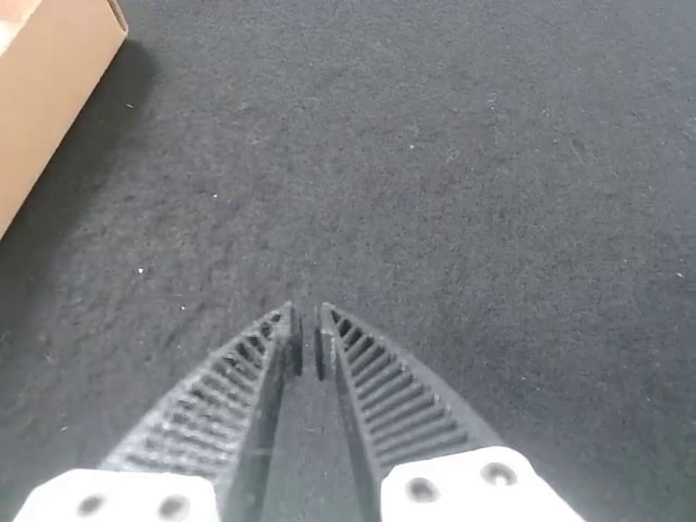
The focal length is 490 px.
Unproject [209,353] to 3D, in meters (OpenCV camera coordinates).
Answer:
(-0.049, 0.037, 0.185)

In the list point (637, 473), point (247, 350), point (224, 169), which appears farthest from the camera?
point (224, 169)

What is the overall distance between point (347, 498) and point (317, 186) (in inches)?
4.90

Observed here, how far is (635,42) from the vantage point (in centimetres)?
24.7

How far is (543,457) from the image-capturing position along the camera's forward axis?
16.7 cm

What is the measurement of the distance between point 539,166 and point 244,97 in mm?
143

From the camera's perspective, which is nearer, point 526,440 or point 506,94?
point 526,440

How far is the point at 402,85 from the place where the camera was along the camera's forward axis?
0.242 metres

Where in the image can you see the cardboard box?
(45, 64)

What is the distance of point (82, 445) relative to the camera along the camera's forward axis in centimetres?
17.5

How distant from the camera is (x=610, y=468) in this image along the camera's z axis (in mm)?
165

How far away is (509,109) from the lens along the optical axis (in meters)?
0.232

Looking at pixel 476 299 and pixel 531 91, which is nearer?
pixel 476 299

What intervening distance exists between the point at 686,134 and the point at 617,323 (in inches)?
4.01

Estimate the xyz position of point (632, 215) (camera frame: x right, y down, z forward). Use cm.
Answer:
(12.1, -1.7, 20.5)

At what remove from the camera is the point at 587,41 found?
0.816 feet

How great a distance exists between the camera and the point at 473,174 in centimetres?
21.7

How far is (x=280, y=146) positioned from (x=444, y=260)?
9.3cm
